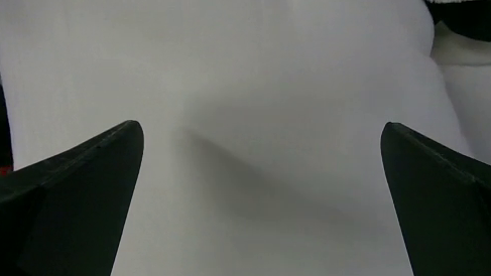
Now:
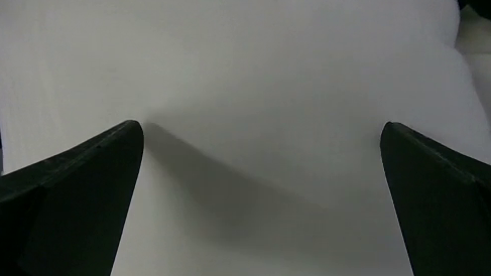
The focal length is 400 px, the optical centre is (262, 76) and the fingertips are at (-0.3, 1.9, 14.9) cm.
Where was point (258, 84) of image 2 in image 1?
[264, 86]
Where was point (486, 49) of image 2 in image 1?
[456, 61]
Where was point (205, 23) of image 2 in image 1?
[217, 32]
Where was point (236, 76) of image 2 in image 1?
[245, 78]
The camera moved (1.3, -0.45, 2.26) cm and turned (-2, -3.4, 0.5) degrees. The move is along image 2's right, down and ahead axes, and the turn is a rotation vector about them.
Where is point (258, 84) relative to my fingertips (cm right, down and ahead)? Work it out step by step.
Match in image 1: (264, 86)
Lens distortion: small
With the camera's turn undone = (264, 86) rotated by (2, 3.4, -0.5) degrees = (288, 72)
Parallax in x = 288 − 258 = 30 px
Pixels from centre = 288 − 262 = 26 px
Depth = (focal length × move right − pixels from centre × move ahead) ÷ parallax = (400 × 1.3 − 26 × 2.26) ÷ 30 = (520 − 58.76) ÷ 30 = 461.24 ÷ 30 = 15.4 cm
Right of the camera = (x − centre x) × depth ÷ focal length = (258 − 262) × 15.4 ÷ 400 = -0.2 cm
Down from the camera = (y − centre y) × depth ÷ focal length = (84 − 76) × 15.4 ÷ 400 = 0.3 cm
From the fingertips = (right, down, depth) − fingertips = (-0.2, 0.3, 15.4) − (-0.3, 1.9, 14.9) = (0.1, -1.6, 0.5) cm
If I closed now, would that point be between the fingertips? maybe
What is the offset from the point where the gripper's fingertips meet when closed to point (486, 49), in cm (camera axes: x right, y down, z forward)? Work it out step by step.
Match in image 1: (456, 61)
Lens distortion: small
With the camera's turn undone = (456, 61) rotated by (2, 3.4, -0.5) degrees = (486, 44)
Parallax in y = 44 − 49 = -5 px, too small to triangulate
Estimated depth ≈ 25.2 cm
Right of the camera ≈ 14.3 cm
Down from the camera ≈ -1.7 cm
From the fingertips = (right, down, depth) − fingertips = (14.3, -1.7, 25.2) − (-0.3, 1.9, 14.9) = (14.6, -3.6, 10.3) cm
If I closed now, would that point be between the fingertips? no
